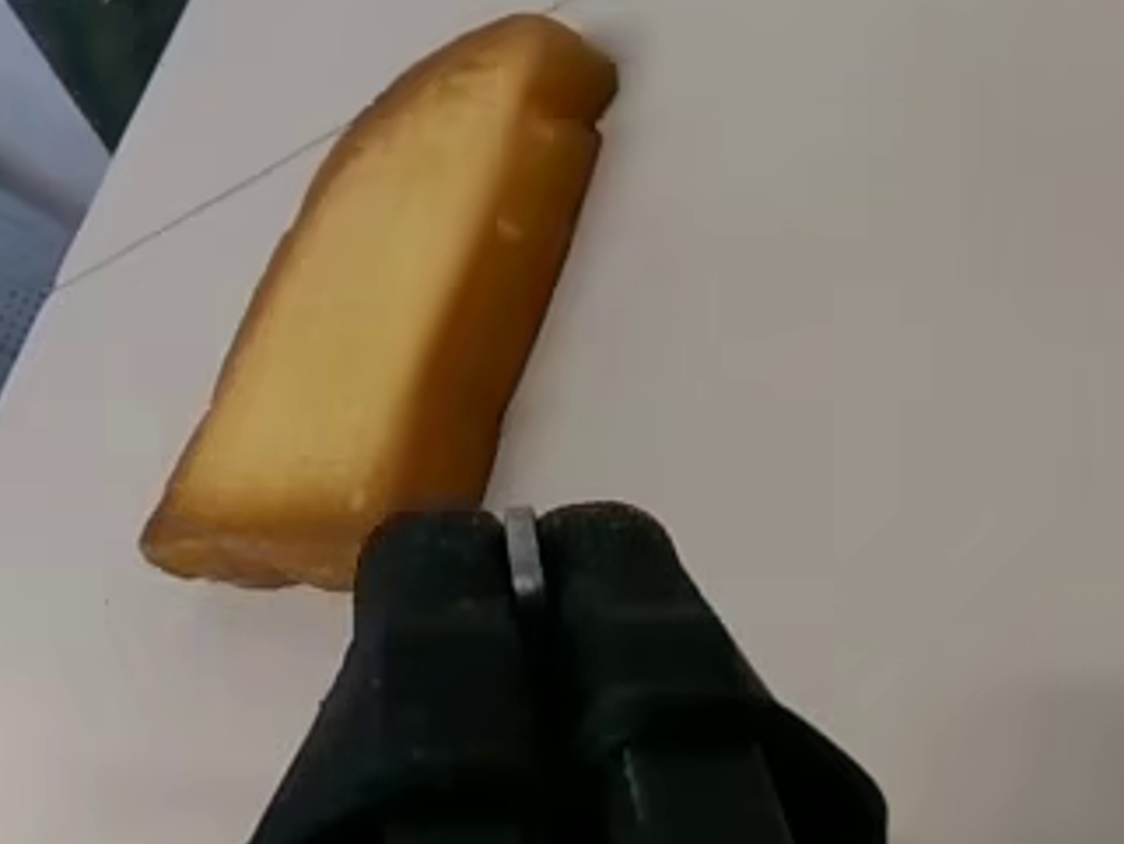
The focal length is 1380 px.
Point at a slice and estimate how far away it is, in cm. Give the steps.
Position in the image: (397, 313)
Edge pixels: (280, 584), (544, 19)
Size in the image = √((544 − 280)² + (584 − 19)²) = 624 px
Physical size ≈ 13.9 cm
Distance from the camera = focal length × physical size ÷ size in the image = 1380 × 13.9 ÷ 624 = 30.7 cm
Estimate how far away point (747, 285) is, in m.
0.234
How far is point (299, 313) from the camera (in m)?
0.342
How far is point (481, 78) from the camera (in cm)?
31.9
